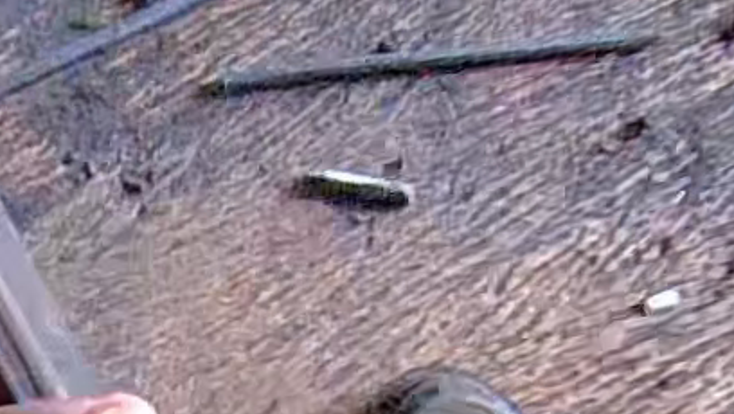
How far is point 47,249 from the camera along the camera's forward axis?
60.7 cm

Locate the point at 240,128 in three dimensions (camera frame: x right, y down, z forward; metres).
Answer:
(-0.080, -0.049, 0.633)

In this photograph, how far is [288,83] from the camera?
2.105 feet

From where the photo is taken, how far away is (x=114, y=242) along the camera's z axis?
2.008 ft

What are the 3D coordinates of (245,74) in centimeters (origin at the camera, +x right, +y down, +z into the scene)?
(-7.8, -8.5, 64.3)

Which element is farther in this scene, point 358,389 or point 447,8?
point 447,8

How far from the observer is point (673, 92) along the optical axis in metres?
0.648

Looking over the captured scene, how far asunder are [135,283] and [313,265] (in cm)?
10.9

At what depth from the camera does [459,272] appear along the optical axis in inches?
24.12

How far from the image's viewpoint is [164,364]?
1.941 ft

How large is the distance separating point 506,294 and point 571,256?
4.7cm

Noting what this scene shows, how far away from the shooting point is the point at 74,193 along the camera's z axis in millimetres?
619

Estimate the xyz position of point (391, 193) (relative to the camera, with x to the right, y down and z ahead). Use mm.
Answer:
(15, -8, 623)

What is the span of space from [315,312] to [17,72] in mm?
247

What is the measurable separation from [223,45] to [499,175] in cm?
19.4

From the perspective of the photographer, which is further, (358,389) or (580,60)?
(580,60)

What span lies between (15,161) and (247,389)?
0.204 m

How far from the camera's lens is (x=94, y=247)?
2.002 ft

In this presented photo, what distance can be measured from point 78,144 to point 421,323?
24.1cm

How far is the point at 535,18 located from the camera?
659 mm

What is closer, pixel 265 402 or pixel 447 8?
pixel 265 402
